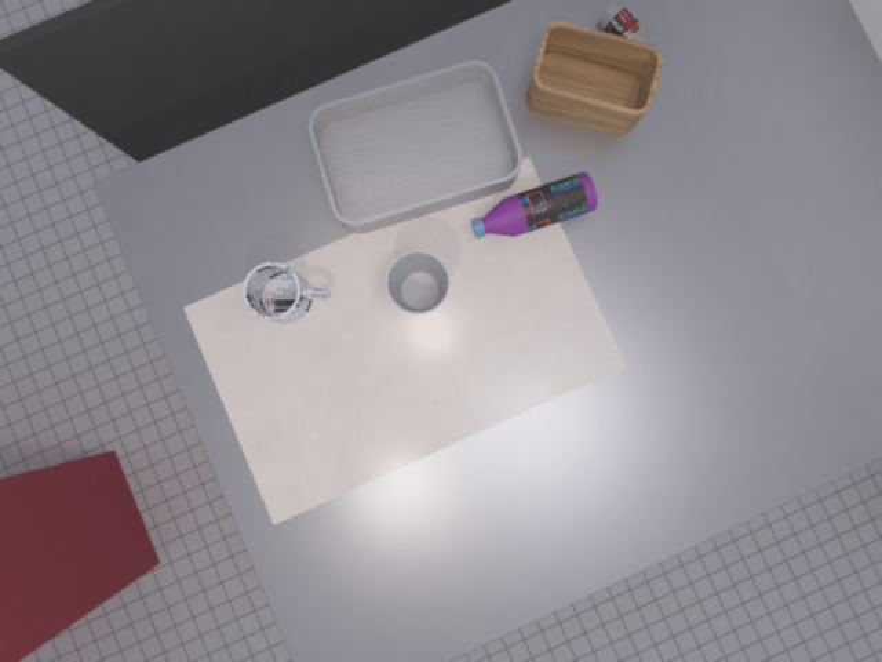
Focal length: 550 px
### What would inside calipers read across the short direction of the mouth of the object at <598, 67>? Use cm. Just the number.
9

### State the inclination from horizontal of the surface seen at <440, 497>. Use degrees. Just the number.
0

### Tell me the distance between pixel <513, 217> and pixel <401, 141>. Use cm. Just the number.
22

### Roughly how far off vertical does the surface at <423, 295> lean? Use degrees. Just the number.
90

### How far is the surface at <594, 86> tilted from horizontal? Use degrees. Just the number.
0

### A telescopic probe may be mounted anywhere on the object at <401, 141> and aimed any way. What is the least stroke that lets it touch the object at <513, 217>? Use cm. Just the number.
2

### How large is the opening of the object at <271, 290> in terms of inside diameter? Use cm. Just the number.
7

